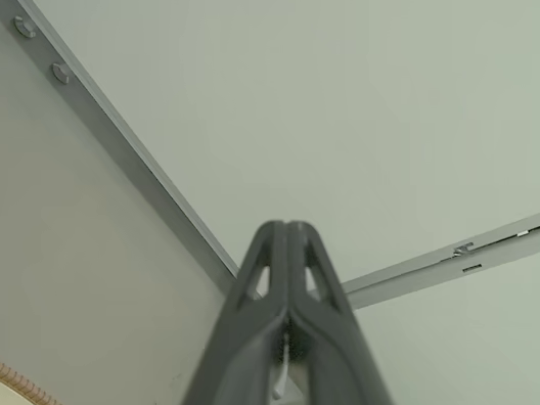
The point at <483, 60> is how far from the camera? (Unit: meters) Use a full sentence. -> The point at <483, 60> has a depth from the camera of 0.716 meters.
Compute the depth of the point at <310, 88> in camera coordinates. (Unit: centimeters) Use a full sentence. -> The distance between the lens and the point at <310, 88> is 76.2 centimeters.
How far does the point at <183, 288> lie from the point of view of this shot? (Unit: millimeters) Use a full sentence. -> The depth of the point at <183, 288> is 916 millimeters.
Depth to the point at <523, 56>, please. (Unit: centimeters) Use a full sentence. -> In camera coordinates, the point at <523, 56> has a depth of 70.7 centimeters.
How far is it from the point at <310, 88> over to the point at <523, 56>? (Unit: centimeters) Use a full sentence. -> The distance from the point at <310, 88> to the point at <523, 56> is 30.3 centimeters.
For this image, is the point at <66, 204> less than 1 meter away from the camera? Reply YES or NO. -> YES.
